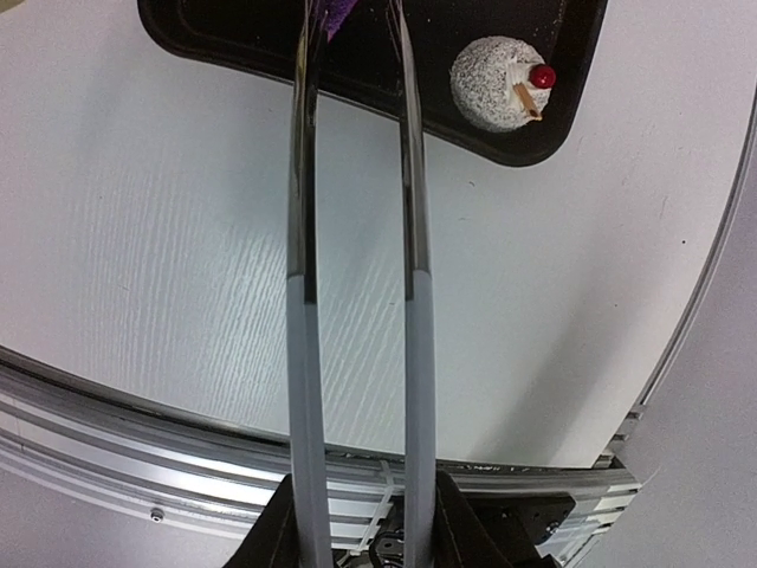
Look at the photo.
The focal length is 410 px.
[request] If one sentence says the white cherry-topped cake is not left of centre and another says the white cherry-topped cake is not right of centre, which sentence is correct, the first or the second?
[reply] The first
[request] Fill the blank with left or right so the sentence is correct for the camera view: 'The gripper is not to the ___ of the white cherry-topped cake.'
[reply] Right
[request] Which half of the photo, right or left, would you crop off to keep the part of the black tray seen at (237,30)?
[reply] Right
